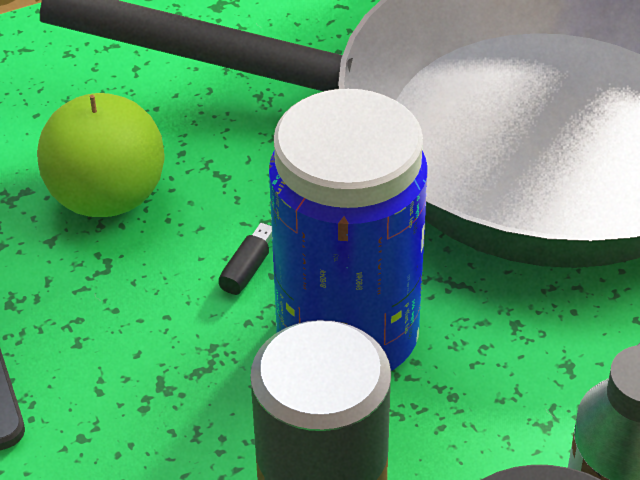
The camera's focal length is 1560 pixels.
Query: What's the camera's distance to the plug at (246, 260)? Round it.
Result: Around 0.79 meters.
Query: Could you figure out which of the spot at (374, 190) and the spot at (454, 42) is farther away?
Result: That's the spot at (454, 42).
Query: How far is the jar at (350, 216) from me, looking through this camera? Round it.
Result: The camera is 0.67 meters from the jar at (350, 216).
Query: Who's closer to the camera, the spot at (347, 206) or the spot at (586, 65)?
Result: Going with the spot at (347, 206).
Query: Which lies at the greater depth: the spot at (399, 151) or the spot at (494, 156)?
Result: The spot at (494, 156) is deeper.
